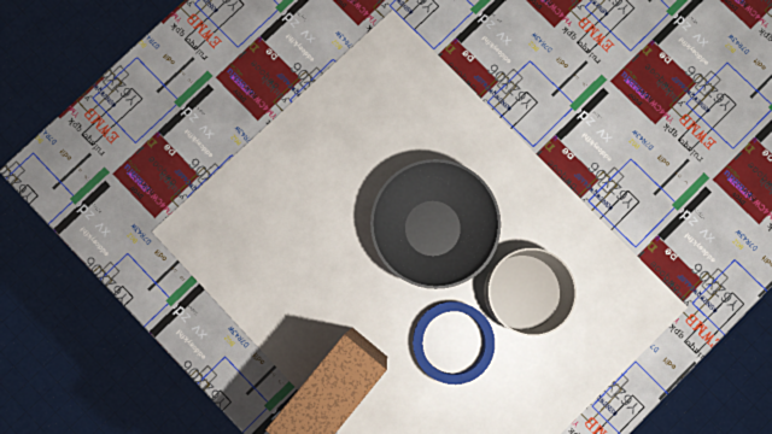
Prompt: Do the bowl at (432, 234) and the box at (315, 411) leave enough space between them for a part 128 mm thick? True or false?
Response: false

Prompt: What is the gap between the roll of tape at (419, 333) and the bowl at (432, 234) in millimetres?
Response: 29 mm

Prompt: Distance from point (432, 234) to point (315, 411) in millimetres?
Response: 288 mm

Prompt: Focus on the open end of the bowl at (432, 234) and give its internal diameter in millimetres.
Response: 147 mm

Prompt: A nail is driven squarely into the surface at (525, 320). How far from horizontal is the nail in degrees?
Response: 90°

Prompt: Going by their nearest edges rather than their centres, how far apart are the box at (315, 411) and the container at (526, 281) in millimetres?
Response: 134 mm

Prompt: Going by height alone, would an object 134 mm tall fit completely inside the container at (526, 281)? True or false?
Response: false

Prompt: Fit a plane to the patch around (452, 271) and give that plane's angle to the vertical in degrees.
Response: 33°

